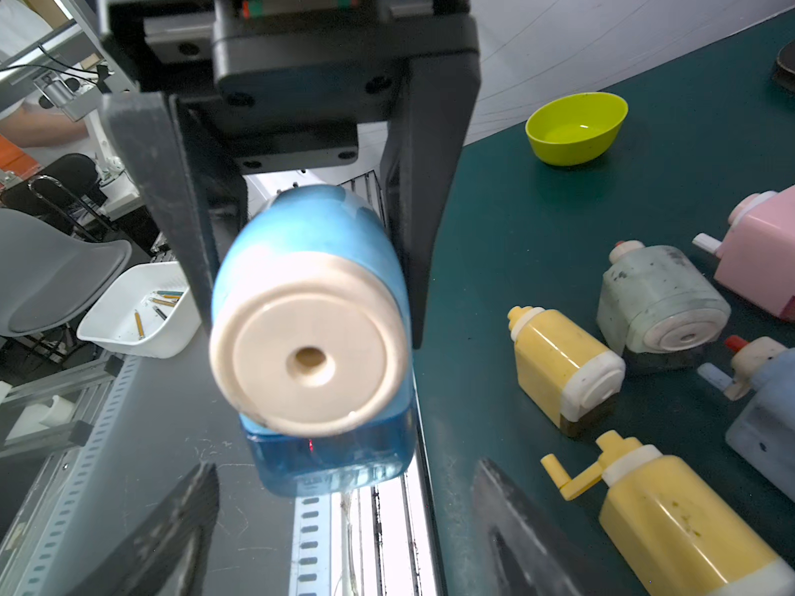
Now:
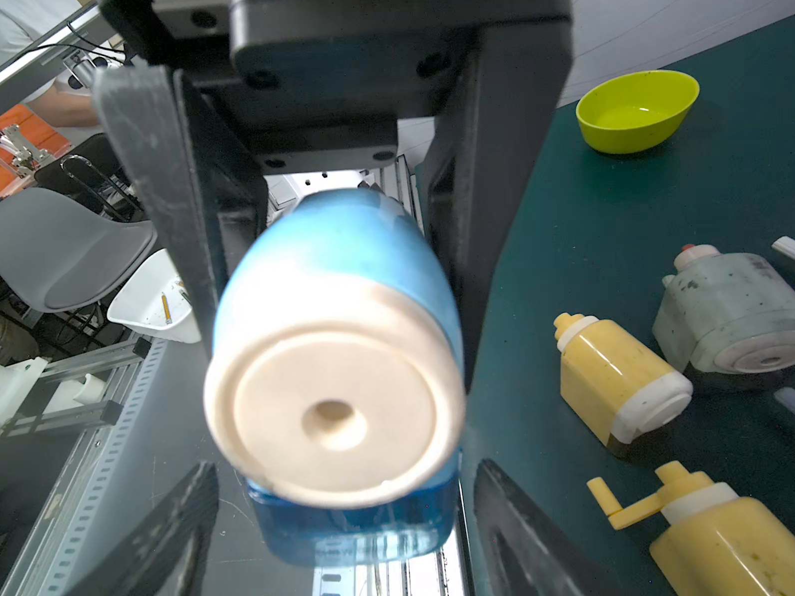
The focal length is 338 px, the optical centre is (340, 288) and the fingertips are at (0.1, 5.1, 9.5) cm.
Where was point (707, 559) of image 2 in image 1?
[639, 513]
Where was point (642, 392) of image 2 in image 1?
[581, 370]
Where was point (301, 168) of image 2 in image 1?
[276, 168]
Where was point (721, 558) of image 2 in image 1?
[649, 510]
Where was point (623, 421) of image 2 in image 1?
[567, 399]
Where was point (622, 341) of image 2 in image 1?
[564, 327]
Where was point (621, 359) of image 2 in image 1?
[563, 343]
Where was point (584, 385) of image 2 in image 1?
[535, 370]
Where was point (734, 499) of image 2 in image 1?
[658, 457]
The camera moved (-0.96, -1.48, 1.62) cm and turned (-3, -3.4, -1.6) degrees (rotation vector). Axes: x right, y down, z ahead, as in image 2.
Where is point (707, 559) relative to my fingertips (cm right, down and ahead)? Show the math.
Same point in image 1: (639, 513)
Lens distortion: small
Corrected for the turn = (639, 513) rotated by (3, 3.4, 1.6) degrees = (659, 508)
Shift in y = 508 - 559 = -51 px
Pixels from centre = 508 - 288 = 220 px
Depth = (focal length × move down - pixels from centre × move ahead) / shift = (338 × (-1.48) - 220 × 1.62) / (-51) = (-500.24 - 356.4) / (-51) = -856.64 / (-51) = 16.8 cm
Right of the camera ≈ 18.3 cm
Down from the camera ≈ 12.7 cm
From the fingertips = (right, down, depth) - fingertips = (18.3, 12.7, 16.8) - (0.1, 5.1, 9.5) = (18.2, 7.6, 7.3) cm
Would closing now pinch that exact spot? no
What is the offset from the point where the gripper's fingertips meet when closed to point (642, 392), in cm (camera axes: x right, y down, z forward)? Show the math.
Same point in image 1: (581, 370)
Lens distortion: small
Corrected for the turn = (581, 370) rotated by (3, 3.4, 1.6) degrees = (607, 362)
Shift in x = 607 - 642 = -35 px
Pixels from centre = 607 - 340 = 267 px
Depth = (focal length × move right - pixels from centre × move ahead) / shift = (338 × (-0.96) - 267 × 1.62) / (-35) = (-324.48 - 432.54) / (-35) = -757.02 / (-35) = 21.6 cm
Right of the camera ≈ 19.3 cm
Down from the camera ≈ 6.2 cm
From the fingertips = (right, down, depth) - fingertips = (19.3, 6.2, 21.6) - (0.1, 5.1, 9.5) = (19.2, 1.1, 12.1) cm
Would closing now pinch that exact spot? no
